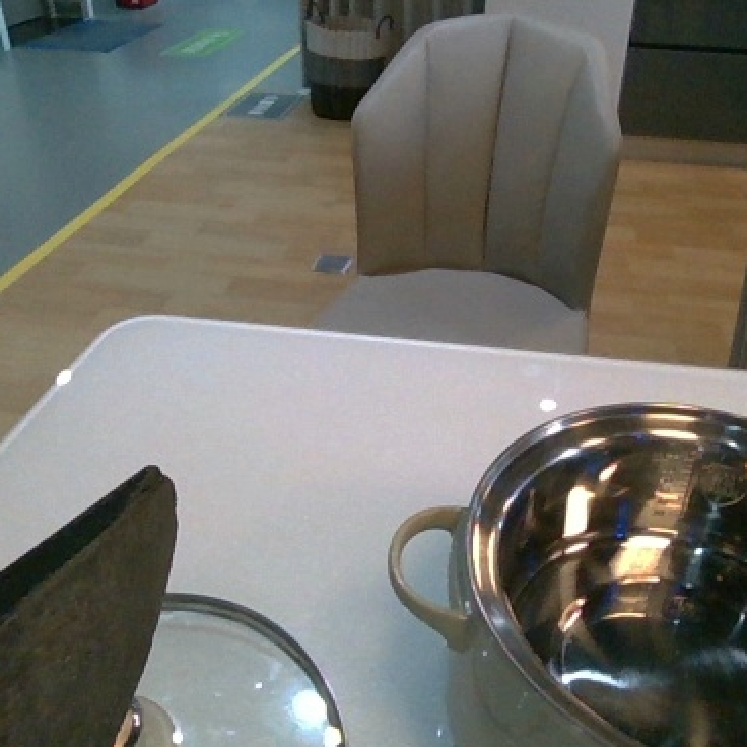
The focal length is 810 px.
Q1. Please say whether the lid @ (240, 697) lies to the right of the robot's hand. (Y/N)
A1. N

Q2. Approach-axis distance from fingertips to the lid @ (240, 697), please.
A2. 220 millimeters

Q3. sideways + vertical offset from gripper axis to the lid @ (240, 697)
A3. left 119 millimeters / down 344 millimeters

